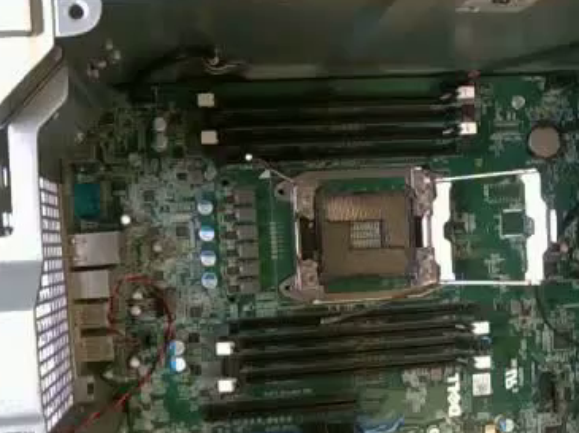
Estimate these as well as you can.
Which is the more faraway one, point (292,371) or point (100,15)?
A: point (100,15)
B: point (292,371)
B: point (292,371)
I'd like the distance from the camera to point (235,81).
A: 35.9 centimetres
B: 24.0 centimetres
C: 10.7 centimetres
D: 16.0 centimetres
A: 35.9 centimetres
Point (164,257) from point (292,371), distance?
A: 9.9 centimetres
B: 2.2 centimetres
C: 4.7 centimetres
A: 9.9 centimetres
How far from point (318,260) is point (233,199)?
A: 6.0 centimetres
B: 4.2 centimetres
C: 8.6 centimetres
D: 12.4 centimetres
A: 6.0 centimetres
I want to know how far point (205,390) is from the camera.
A: 35.0 centimetres
B: 17.0 centimetres
A: 35.0 centimetres
distance from camera to point (233,199)?
A: 126.4 centimetres
B: 67.3 centimetres
C: 35.9 centimetres
D: 19.1 centimetres
C: 35.9 centimetres
how about point (318,260), is it farther than 26 centimetres from the camera
A: Yes
B: No
A: Yes
